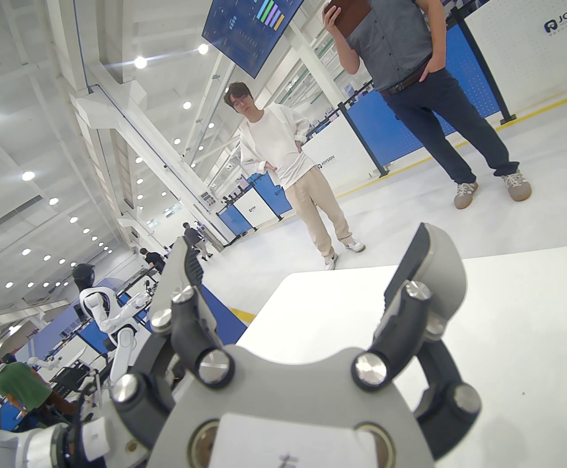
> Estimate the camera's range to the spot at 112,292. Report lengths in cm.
199.6 cm
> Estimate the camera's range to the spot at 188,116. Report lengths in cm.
530.9 cm
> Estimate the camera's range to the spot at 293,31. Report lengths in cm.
297.8 cm
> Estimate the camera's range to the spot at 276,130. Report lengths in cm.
173.7 cm
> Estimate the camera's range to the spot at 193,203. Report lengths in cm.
448.7 cm
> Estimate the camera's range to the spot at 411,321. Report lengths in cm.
6.3 cm
